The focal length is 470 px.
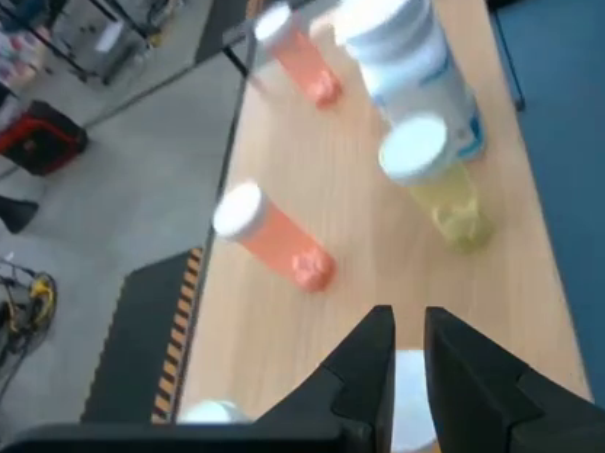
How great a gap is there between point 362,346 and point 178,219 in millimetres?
2359

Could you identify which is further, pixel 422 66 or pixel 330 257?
pixel 330 257

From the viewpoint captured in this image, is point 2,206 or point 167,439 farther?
point 2,206

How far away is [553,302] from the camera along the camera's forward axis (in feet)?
0.547

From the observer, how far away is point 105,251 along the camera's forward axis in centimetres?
262.5

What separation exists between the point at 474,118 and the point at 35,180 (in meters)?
4.062

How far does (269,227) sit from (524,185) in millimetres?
114

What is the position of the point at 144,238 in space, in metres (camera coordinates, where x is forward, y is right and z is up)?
(2.458, -0.770, -0.064)

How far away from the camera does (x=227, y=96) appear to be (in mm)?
2719

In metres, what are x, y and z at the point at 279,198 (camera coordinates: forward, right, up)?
(0.298, -0.013, 0.017)

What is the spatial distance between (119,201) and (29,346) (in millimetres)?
875

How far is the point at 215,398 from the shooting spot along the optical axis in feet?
0.792

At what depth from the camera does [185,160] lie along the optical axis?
103.20 inches

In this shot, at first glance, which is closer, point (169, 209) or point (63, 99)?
point (169, 209)

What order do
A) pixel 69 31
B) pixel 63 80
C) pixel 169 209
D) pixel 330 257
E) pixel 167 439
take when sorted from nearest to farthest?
pixel 167 439, pixel 330 257, pixel 169 209, pixel 69 31, pixel 63 80

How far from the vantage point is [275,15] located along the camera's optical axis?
290 mm

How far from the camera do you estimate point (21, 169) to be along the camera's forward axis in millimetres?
3908

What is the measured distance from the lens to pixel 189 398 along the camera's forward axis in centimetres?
25.2

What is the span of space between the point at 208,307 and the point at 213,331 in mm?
19

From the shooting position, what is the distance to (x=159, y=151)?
9.356 feet

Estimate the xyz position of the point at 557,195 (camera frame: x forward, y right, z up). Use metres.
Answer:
(0.345, 0.199, 0.025)

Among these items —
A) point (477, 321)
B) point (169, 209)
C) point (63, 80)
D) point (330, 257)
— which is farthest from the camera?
point (63, 80)

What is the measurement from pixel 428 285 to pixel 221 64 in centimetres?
298.6
